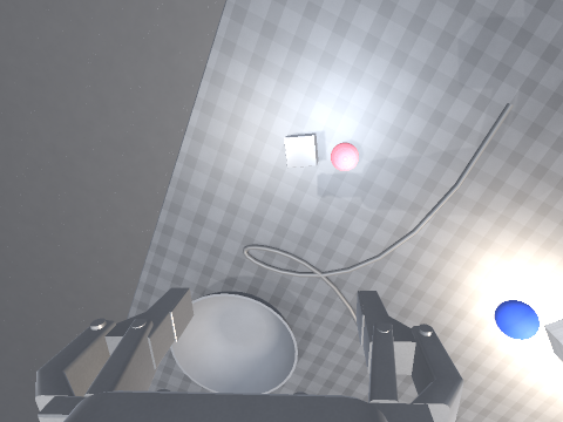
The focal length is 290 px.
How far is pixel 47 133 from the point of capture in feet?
4.669

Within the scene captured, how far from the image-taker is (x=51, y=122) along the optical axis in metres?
1.403

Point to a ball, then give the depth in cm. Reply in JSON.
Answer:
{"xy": [344, 156], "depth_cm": 27.8}

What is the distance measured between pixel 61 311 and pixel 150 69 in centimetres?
138.6

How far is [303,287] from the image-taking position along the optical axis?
36.6 cm

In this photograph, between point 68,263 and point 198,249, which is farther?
point 68,263

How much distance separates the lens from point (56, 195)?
152.0 cm

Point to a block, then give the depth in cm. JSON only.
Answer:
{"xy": [302, 150], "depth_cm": 28.3}

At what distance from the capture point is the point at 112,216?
59.30 inches

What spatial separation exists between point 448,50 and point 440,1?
41 millimetres

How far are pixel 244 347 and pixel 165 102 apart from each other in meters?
1.154

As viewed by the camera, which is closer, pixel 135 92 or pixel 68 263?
pixel 135 92

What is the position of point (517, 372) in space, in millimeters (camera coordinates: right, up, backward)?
(312, -213, -351)

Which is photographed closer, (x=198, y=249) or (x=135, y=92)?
(x=198, y=249)

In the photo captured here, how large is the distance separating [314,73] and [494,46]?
0.167 m

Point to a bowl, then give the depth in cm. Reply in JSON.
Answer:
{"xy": [236, 345], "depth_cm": 40.8}

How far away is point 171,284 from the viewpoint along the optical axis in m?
0.398

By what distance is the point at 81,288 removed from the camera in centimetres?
168.6

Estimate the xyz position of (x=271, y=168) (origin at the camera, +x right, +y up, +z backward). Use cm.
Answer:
(-0.8, 4.7, -32.4)

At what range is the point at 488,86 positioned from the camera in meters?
0.258
